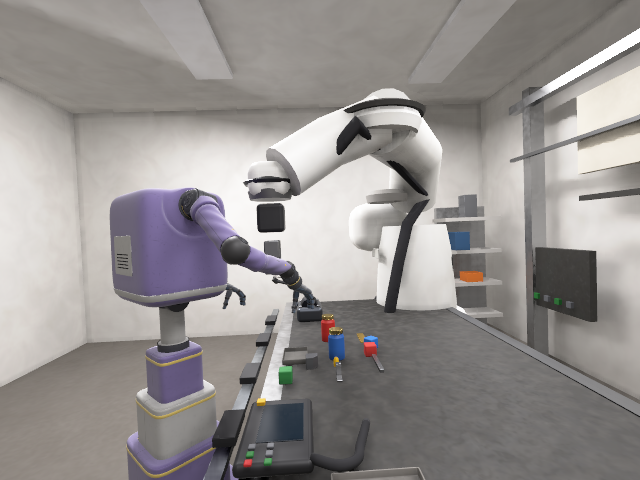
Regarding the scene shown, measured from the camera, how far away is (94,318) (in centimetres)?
432.6

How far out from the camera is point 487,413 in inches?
38.86

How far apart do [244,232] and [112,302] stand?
6.338ft

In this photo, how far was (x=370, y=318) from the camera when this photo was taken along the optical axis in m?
2.08

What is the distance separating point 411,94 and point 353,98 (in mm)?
704

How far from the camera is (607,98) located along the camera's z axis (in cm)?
233.7

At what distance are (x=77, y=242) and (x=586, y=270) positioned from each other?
5.40 meters

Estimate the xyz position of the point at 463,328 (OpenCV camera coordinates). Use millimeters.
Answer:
(776, 479, 1803)

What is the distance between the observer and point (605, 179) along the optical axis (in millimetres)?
2660

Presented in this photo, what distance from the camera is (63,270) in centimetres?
396.6

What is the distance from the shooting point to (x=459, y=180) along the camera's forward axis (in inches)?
176.34

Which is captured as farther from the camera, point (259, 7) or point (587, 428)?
point (259, 7)

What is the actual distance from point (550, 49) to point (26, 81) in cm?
511.9

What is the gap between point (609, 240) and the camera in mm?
2646

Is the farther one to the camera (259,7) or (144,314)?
(144,314)

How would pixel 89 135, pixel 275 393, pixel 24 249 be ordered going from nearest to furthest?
pixel 275 393, pixel 24 249, pixel 89 135

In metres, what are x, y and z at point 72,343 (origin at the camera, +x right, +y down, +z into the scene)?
(-3.018, 1.262, 4.066)

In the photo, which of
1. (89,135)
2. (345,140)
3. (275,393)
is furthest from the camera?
(89,135)

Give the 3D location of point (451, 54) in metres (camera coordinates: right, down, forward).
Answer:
(1.195, -1.686, 3.031)

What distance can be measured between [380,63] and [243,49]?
51.61 inches

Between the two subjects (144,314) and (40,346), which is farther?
(144,314)

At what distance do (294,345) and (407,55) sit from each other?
2866 mm

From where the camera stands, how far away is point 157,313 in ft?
14.30
